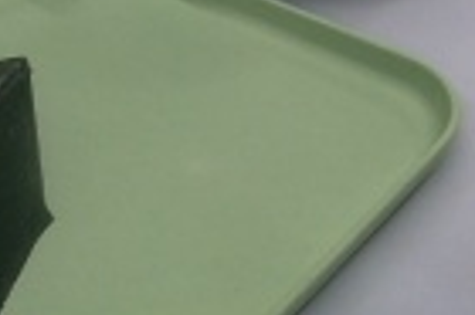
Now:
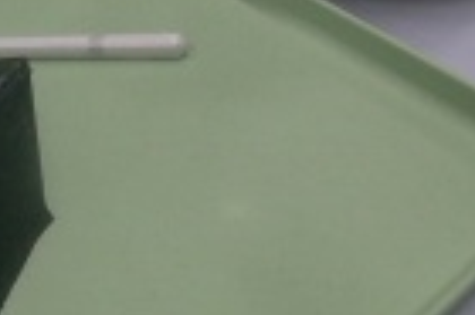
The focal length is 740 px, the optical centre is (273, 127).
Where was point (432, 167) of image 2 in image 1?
[359, 117]
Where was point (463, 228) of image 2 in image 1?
[388, 161]
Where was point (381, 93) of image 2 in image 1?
[311, 63]
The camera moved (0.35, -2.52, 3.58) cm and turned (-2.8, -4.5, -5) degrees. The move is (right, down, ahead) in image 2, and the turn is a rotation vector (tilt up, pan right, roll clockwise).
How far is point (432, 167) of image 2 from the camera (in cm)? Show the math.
Same point in image 1: (359, 117)
Lens distortion: small
Without the rotation = (359, 117) rotated by (2.8, 4.5, 5) degrees = (421, 91)
Disparity in y = 91 − 167 = -76 px
Pixels from centre = 91 − 127 = -36 px
Depth = (focal length × move down − pixels from centre × move ahead) ÷ disparity = (740 × (-2.52) − (-36) × 3.58) ÷ (-76) = (-1864.8 − (-128.88)) ÷ (-76) = -1735.92 ÷ (-76) = 22.8 cm
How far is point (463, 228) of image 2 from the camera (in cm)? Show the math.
Same point in image 1: (388, 161)
Lens distortion: small
Without the rotation = (388, 161) rotated by (2.8, 4.5, 5) degrees = (446, 138)
Disparity in y = 138 − 228 = -90 px
Pixels from centre = 138 − 127 = 11 px
Depth = (focal length × move down − pixels from centre × move ahead) ÷ disparity = (740 × (-2.52) − 11 × 3.58) ÷ (-90) = (-1864.8 − 39.38) ÷ (-90) = -1904.18 ÷ (-90) = 21.2 cm
